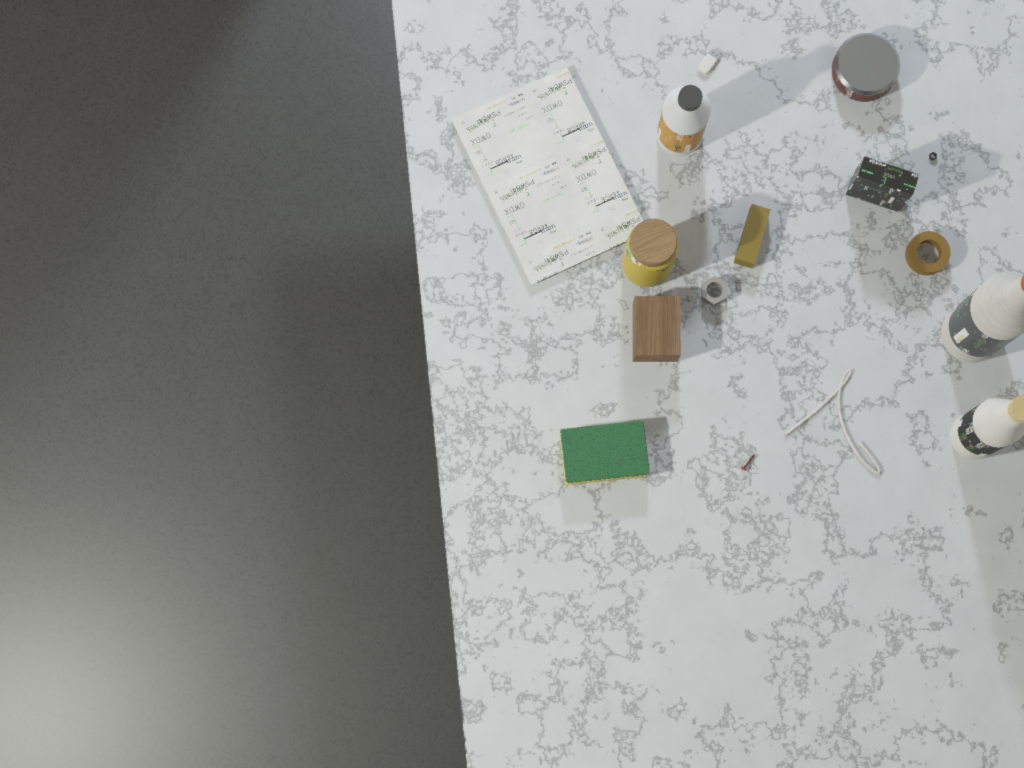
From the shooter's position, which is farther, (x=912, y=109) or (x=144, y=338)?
(x=144, y=338)

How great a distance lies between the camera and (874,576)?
2.260 metres

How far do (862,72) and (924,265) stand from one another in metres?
0.264

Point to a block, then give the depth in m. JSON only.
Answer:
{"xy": [656, 328], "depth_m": 2.265}

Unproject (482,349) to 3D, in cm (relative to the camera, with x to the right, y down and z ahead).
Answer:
(-3.8, -4.4, 231.0)

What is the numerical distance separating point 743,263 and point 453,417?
42.1cm

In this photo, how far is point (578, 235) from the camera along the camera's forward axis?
232.6 cm

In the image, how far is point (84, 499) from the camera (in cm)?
297.4

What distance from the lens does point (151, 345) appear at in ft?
9.903

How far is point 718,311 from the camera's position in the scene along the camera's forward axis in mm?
2318

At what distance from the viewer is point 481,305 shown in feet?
7.611

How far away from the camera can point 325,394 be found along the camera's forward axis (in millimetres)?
3004

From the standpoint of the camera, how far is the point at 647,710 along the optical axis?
2232 millimetres

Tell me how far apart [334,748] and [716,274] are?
42.54 inches

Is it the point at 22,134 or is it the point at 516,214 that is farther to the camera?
the point at 22,134

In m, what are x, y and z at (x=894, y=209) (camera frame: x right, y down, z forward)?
(0.495, -0.226, 2.334)

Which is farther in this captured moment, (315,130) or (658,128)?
(315,130)

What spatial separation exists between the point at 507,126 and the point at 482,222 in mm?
131
